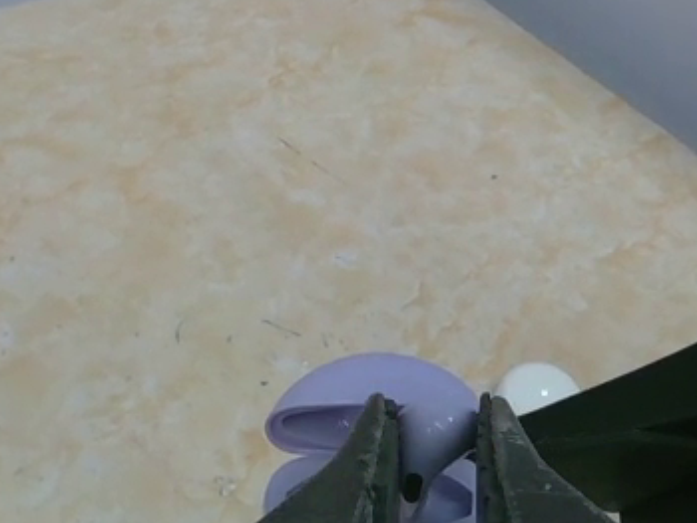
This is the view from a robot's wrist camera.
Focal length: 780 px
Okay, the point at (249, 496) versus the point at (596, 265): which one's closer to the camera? point at (249, 496)
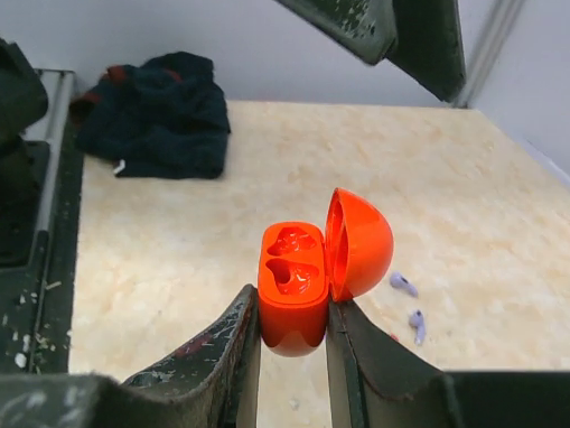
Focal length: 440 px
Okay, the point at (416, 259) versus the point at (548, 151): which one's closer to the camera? point at (416, 259)
